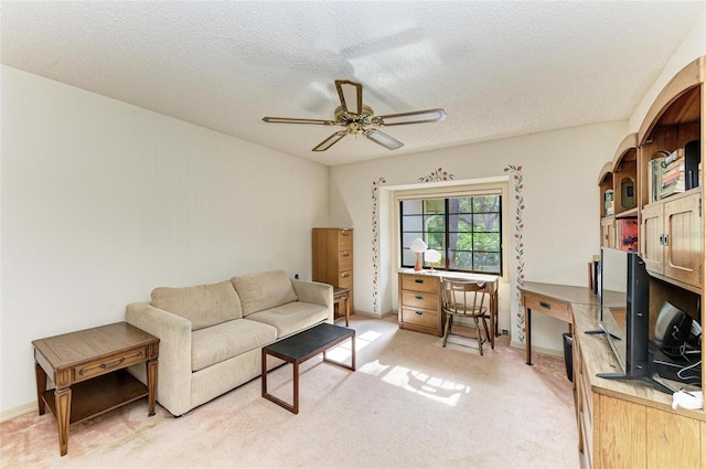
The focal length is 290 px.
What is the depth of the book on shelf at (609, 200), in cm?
262.5
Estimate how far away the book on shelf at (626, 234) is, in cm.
221.9
